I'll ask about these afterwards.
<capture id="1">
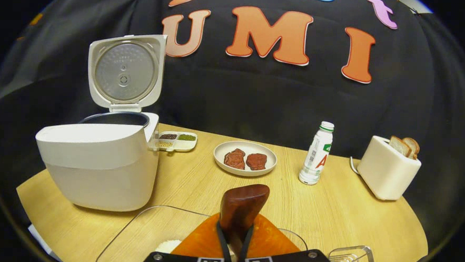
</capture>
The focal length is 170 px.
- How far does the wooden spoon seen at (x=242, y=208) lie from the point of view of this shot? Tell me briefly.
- Looks like 0.094 m.
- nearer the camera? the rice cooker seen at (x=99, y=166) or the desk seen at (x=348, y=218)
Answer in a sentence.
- I'd say the rice cooker.
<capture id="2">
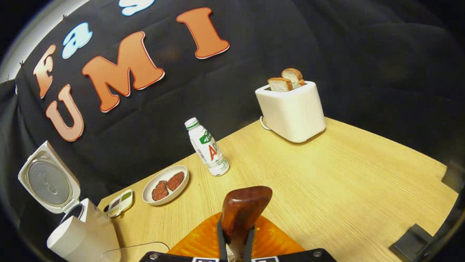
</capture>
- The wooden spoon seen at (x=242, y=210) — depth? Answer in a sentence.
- The camera is 0.092 m from the wooden spoon seen at (x=242, y=210).
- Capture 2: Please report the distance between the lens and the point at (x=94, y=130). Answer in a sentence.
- It's about 0.634 m away.
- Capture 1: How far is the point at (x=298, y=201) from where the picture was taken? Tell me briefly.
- 0.367 m, roughly.
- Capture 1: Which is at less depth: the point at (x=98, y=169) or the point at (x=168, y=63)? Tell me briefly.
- Looks like the point at (x=98, y=169).
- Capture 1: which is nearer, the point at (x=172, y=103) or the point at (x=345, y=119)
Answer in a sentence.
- Pretty sure it's the point at (x=345, y=119).
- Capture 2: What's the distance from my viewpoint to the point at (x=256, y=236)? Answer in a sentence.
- The point at (x=256, y=236) sits about 0.095 m away.
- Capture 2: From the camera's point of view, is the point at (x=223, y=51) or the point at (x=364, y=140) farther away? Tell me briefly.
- The point at (x=223, y=51), by depth.
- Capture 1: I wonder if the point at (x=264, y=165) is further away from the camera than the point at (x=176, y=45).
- No
